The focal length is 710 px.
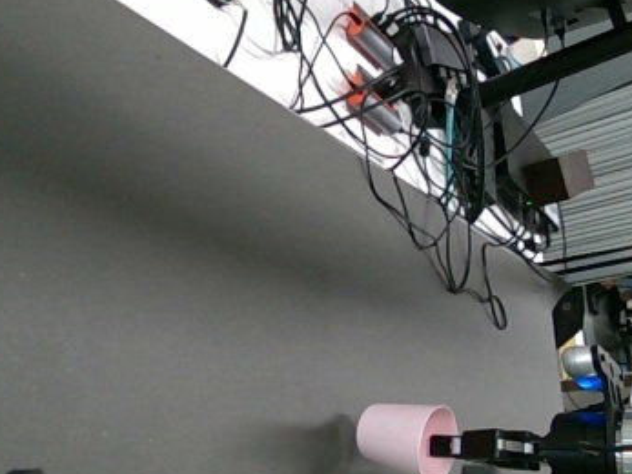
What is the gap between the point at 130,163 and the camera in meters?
0.594

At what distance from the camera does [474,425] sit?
0.999 meters

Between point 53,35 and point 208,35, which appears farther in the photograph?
point 208,35

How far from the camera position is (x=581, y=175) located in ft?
4.438

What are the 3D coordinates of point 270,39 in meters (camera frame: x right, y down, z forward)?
(-0.053, -0.229, 0.820)

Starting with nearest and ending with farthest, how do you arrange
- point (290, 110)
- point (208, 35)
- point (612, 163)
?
point (208, 35) → point (290, 110) → point (612, 163)

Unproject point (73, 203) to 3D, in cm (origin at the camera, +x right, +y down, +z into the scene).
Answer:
(-18.6, -2.6, 53.7)

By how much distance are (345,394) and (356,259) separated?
0.165m

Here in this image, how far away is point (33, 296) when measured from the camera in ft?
1.613

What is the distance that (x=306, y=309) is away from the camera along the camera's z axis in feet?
2.443

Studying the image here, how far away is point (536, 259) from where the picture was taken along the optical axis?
1367 millimetres

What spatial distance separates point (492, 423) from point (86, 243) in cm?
72.9

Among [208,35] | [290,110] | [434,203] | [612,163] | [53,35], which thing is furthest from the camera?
[612,163]

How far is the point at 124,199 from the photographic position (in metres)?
0.579

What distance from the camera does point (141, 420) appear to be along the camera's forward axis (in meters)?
0.542

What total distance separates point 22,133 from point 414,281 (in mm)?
577

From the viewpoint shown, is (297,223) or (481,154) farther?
(481,154)

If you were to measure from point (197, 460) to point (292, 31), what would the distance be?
0.519m

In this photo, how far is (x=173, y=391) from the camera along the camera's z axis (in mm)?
574

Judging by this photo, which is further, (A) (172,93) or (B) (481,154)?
(B) (481,154)

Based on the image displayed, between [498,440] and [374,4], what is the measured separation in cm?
68.9

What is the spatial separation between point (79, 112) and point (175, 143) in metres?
0.103

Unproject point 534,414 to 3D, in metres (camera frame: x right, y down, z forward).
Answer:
(0.369, 0.300, 1.194)
